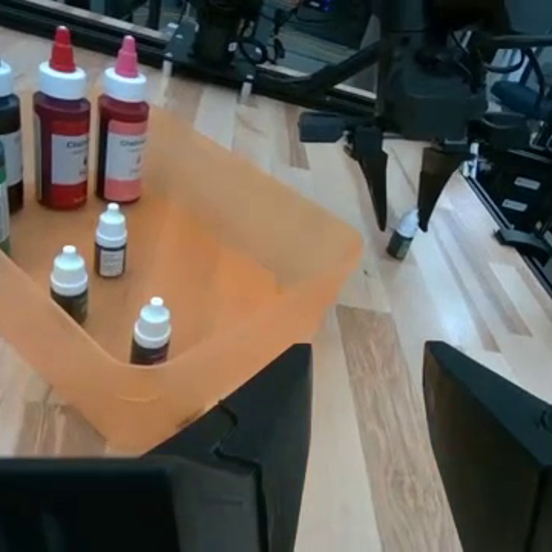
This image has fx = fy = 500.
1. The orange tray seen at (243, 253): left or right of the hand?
Looks like left.
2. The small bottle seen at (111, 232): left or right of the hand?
Looks like left.
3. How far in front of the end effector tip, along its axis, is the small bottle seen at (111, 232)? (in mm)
About 204 mm.
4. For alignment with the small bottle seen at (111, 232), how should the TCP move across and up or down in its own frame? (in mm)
Shift 146 mm left and 21 mm down.
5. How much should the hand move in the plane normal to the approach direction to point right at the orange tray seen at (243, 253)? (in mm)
It's 78 mm left and 59 mm down.
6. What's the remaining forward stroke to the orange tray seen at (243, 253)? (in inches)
11.1 in from the fingertips.
